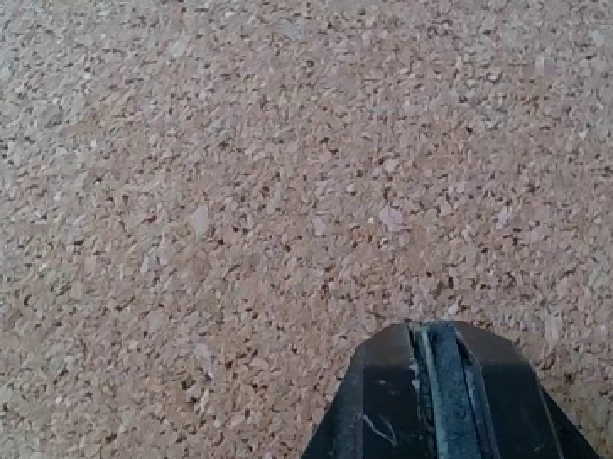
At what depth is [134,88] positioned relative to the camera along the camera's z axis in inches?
5.29

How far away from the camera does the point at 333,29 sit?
0.450 feet

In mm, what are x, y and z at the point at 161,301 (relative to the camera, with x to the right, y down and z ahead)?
(-24, 12, 113)

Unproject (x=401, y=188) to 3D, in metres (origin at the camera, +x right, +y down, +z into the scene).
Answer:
(0.017, -0.007, 0.119)

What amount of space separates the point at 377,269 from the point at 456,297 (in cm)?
1.4

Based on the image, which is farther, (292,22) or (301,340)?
(292,22)

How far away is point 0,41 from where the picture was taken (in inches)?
5.64

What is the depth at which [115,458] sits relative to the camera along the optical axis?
0.333ft

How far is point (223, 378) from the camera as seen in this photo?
10.6 cm

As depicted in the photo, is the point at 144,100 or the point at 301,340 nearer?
the point at 301,340

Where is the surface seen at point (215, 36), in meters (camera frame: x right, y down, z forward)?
(-0.018, -0.038, 0.139)

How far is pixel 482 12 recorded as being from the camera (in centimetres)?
13.6

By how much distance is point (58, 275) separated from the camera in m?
0.117

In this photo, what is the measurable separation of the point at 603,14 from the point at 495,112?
3.3cm

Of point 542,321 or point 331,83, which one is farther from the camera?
point 331,83

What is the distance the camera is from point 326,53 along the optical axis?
134 millimetres

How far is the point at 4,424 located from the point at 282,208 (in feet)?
0.186

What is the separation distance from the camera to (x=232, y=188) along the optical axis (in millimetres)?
122

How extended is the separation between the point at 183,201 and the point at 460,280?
1.99 inches

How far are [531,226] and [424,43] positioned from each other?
0.145ft

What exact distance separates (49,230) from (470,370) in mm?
79
